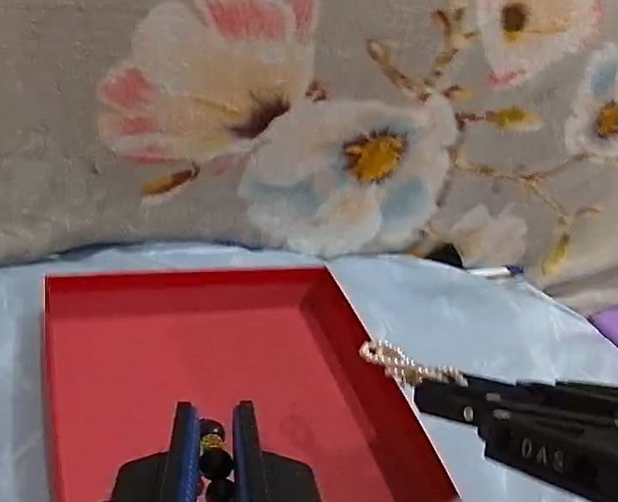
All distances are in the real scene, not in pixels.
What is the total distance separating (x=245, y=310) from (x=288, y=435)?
133mm

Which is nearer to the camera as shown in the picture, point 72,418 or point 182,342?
point 72,418

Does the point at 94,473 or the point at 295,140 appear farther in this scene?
the point at 295,140

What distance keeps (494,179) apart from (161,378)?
424mm

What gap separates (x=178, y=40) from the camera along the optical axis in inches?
14.98

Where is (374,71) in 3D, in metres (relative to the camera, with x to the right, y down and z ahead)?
(0.062, -0.159, 0.447)

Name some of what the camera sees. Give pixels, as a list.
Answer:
- dark bead bracelet (221,493)

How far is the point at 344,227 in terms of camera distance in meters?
0.570

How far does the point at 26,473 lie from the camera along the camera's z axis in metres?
0.281

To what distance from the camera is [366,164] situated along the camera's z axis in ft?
1.690

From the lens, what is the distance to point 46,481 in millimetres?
282

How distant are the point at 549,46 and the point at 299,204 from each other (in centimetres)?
31.5

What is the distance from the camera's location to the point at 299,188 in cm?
51.7

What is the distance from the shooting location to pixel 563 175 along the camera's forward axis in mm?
591

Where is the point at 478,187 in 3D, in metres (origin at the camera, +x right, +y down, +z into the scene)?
(0.198, -0.074, 0.582)

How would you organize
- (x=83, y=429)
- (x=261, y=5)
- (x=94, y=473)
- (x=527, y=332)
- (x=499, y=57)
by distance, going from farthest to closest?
(x=527, y=332) → (x=499, y=57) → (x=261, y=5) → (x=83, y=429) → (x=94, y=473)

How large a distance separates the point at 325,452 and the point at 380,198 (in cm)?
28.5

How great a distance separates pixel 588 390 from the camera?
0.752ft
